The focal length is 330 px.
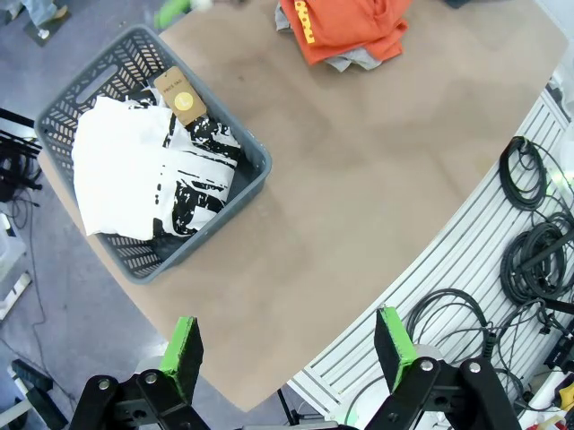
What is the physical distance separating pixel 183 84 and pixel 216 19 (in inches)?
8.56

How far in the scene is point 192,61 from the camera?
503 millimetres

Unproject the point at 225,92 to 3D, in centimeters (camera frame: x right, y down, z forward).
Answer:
(-9.9, -20.1, 49.9)

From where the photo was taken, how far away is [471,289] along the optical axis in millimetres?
632

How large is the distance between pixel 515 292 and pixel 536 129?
1.453ft

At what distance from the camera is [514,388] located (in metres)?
0.60

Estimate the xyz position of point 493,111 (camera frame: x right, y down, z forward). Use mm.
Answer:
(403, -202, 516)

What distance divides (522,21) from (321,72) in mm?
583

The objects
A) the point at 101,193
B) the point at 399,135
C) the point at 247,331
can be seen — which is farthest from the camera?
the point at 399,135

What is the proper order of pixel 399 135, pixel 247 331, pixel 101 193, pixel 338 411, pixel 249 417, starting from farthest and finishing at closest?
pixel 249 417 → pixel 338 411 → pixel 399 135 → pixel 247 331 → pixel 101 193

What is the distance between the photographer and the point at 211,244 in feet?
1.57

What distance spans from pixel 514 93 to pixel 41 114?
0.85m

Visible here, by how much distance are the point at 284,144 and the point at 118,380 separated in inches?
57.09

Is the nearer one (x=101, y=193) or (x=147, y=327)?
(x=101, y=193)

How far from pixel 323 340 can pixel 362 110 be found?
0.37 metres

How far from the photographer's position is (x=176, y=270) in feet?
1.56

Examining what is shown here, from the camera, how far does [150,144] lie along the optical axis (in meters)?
0.37

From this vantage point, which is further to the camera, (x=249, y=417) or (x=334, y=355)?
(x=249, y=417)

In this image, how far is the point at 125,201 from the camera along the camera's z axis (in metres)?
0.35

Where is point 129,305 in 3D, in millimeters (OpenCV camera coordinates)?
(-710, 411, 1321)

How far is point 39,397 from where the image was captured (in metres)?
1.18

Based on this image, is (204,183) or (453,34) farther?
(453,34)

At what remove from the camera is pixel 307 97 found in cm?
50.3
